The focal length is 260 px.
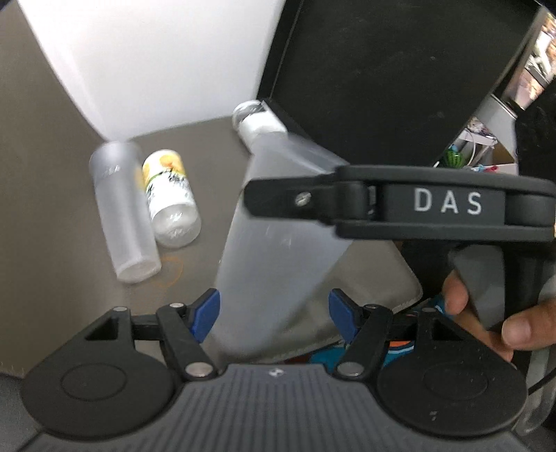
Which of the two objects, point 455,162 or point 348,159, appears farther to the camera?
point 348,159

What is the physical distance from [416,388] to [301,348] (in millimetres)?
230

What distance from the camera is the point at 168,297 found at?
0.269 meters

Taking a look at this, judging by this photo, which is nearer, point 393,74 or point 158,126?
point 393,74

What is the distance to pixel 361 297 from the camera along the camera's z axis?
1.002 feet

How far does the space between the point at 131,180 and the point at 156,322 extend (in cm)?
26.2

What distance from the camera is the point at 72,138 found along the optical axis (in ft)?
0.874

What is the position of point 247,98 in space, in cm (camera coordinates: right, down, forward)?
(-6.2, -27.4, 47.4)

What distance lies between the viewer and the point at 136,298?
0.260m

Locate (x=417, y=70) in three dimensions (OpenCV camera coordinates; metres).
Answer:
(0.171, -0.198, 0.234)

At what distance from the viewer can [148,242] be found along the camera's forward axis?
0.265 m

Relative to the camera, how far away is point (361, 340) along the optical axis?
0.074m

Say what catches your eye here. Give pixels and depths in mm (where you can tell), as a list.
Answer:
- frosted tumbler (122,211): 263 mm
- clear jar (258,121)
- grey-brown table (52,208)
- dark panel (382,70): 274 mm
- yellow-labelled bottle (170,198): 282 mm

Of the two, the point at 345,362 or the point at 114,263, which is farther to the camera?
the point at 114,263

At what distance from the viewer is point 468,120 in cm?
21.0

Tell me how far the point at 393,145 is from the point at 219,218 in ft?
0.838

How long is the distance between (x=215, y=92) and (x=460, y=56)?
419 millimetres

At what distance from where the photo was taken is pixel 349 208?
0.074 metres
